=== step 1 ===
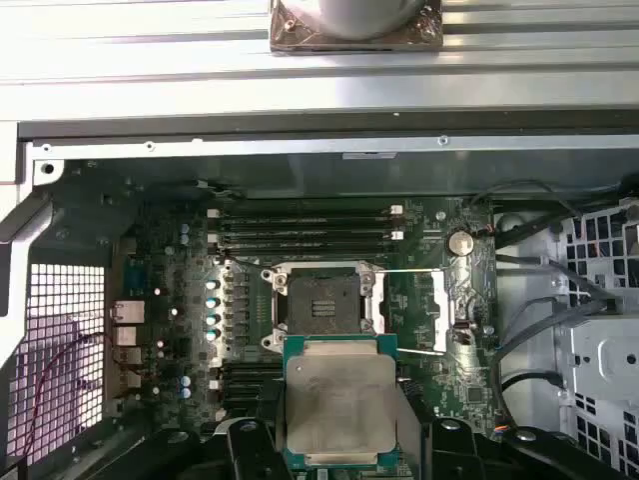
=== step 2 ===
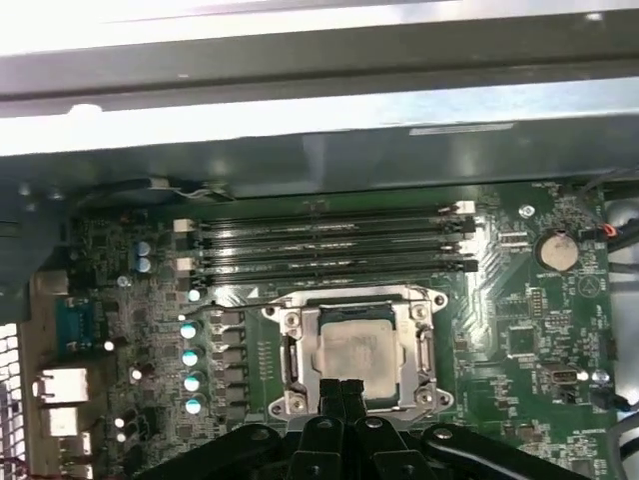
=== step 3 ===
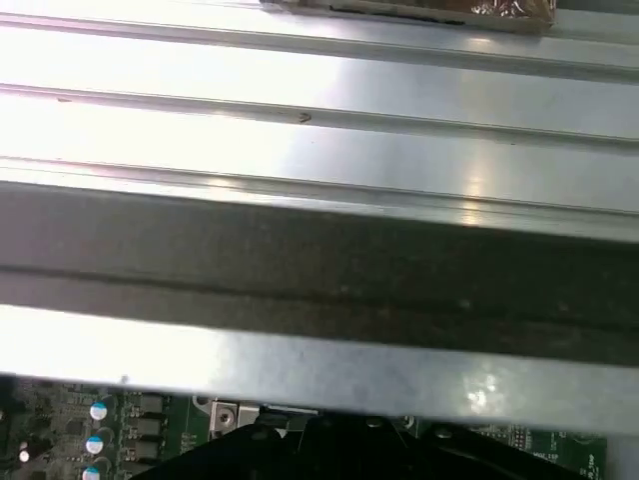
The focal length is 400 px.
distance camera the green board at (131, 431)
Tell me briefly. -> Roughly 0.182 m from the viewpoint.
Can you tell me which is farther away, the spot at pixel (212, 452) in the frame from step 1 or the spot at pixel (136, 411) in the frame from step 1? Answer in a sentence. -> The spot at pixel (136, 411) in the frame from step 1 is further away.
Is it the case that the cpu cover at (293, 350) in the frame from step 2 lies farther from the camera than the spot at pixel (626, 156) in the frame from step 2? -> Yes.
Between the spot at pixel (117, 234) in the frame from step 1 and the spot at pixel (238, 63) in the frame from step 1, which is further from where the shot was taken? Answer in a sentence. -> The spot at pixel (238, 63) in the frame from step 1 is more distant.
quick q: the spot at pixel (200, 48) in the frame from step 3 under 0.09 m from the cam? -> No.
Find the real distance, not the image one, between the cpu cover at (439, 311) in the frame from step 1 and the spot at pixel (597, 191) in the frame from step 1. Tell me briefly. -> About 0.162 m.
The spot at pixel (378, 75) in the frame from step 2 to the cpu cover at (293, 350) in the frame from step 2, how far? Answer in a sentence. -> I'd say 0.172 m.
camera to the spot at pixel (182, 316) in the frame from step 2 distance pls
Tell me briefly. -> Depth: 0.219 m.
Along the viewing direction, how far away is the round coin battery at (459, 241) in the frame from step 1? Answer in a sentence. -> The camera is 0.323 m from the round coin battery at (459, 241) in the frame from step 1.
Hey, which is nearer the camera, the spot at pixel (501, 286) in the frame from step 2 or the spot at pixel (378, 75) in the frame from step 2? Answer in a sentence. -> I'd say the spot at pixel (378, 75) in the frame from step 2.
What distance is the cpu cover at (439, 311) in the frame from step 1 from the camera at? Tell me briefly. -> Somewhere near 0.324 m.
